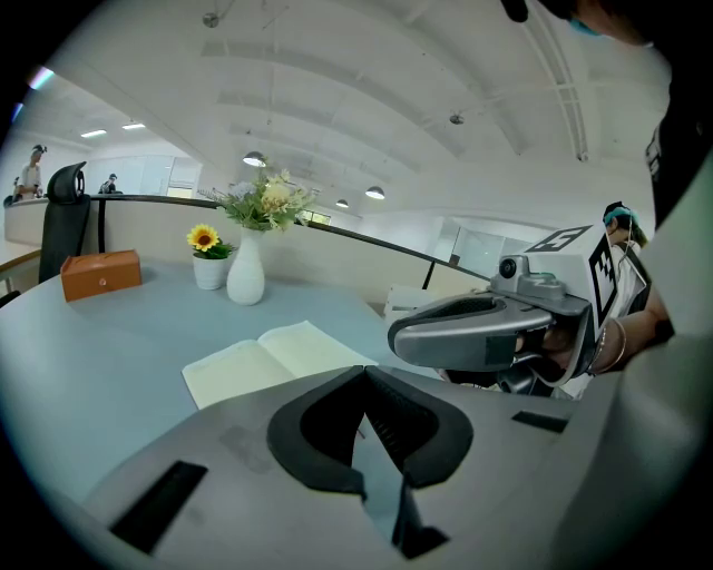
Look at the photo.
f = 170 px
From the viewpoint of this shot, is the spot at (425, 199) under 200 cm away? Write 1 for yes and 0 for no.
0

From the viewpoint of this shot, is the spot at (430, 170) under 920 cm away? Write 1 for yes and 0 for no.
1

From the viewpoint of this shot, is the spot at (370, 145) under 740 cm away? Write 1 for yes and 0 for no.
1

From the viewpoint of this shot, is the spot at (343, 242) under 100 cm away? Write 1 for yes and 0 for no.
1

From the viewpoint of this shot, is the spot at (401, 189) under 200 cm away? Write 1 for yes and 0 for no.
0

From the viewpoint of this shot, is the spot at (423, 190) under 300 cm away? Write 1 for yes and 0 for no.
0

